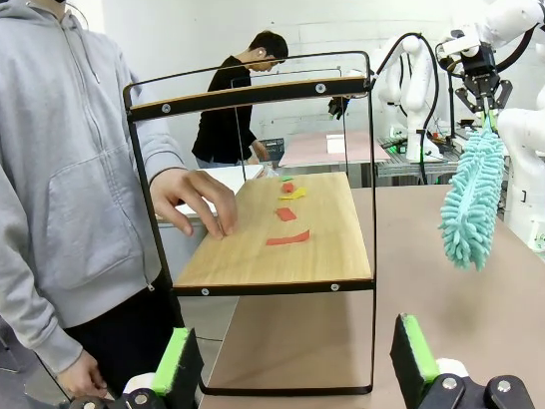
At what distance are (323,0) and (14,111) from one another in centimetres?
322.1

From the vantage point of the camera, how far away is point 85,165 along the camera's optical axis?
19.26 inches

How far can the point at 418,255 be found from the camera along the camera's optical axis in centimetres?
65.6

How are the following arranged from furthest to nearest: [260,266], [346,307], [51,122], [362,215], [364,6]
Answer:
1. [364,6]
2. [362,215]
3. [346,307]
4. [51,122]
5. [260,266]

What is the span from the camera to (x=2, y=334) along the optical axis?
1842mm

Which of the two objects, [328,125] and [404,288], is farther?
[328,125]

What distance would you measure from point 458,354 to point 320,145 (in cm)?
197.0

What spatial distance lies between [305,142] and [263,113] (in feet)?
3.598

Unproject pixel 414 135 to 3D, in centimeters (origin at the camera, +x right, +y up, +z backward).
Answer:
(77.7, 39.1, -185.8)

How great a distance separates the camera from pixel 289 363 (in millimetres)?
438

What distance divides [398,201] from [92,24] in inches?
67.37

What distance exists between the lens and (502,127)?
851mm

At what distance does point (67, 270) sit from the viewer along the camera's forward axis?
18.55 inches

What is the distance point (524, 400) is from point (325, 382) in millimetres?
359

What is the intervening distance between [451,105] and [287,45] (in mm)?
1669

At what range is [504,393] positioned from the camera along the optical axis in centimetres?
8.1

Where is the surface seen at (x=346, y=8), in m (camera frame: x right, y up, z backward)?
(0.675, 1.819, -2.955)

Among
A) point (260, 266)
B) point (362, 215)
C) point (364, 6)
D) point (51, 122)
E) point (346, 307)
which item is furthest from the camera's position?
point (364, 6)

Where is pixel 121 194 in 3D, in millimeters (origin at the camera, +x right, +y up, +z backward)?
(-247, 20, -556)

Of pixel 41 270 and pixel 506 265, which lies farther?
pixel 506 265

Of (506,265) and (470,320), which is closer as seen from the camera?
(470,320)

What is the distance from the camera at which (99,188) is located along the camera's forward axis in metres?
0.509

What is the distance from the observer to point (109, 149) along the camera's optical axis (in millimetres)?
542
